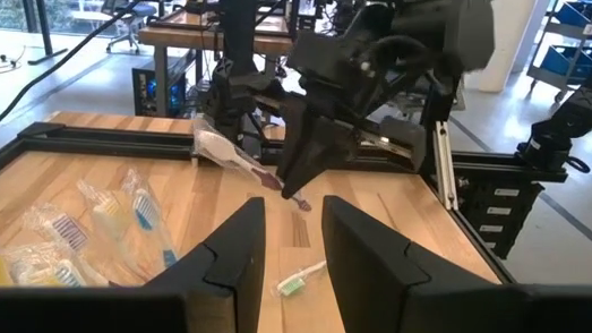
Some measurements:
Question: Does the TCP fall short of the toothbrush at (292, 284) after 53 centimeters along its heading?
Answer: No

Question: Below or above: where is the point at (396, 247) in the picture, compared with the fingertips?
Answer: Below

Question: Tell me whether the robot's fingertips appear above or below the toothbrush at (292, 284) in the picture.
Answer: Above

